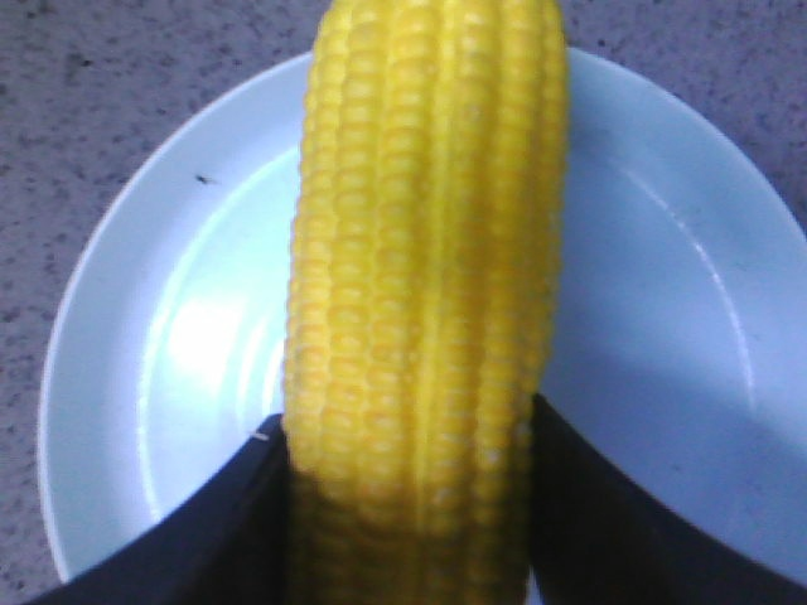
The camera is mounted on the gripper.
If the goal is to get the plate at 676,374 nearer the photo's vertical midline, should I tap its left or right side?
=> right
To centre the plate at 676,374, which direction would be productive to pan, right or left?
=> right
